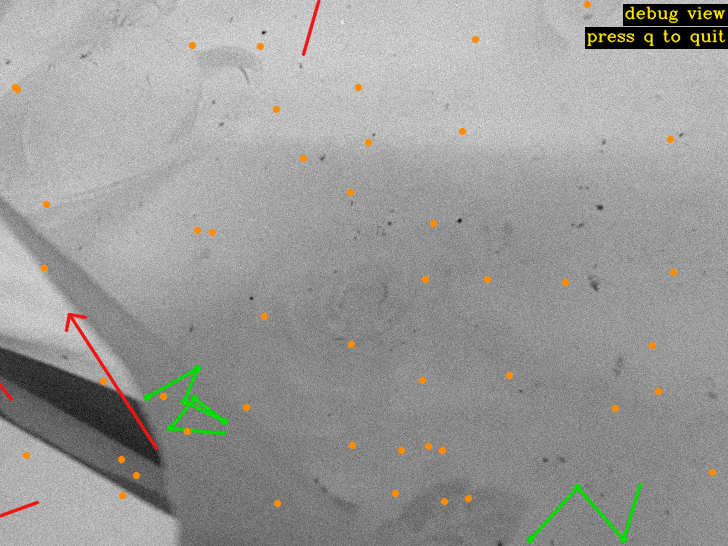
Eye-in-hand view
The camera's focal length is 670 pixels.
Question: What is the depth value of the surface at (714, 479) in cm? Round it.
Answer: The surface at (714, 479) sits about 20 centimetres away.

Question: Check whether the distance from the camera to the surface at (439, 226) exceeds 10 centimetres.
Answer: yes

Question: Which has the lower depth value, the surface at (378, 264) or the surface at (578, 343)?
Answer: The surface at (578, 343).

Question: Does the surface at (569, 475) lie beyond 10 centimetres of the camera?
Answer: yes

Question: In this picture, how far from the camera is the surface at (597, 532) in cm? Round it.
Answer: Roughly 20 centimetres.

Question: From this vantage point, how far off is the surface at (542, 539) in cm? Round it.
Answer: Roughly 21 centimetres from the viewpoint.

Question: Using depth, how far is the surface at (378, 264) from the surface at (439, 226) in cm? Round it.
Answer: roughly 3 centimetres

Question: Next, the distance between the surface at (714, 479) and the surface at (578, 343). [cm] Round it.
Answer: ~6 centimetres

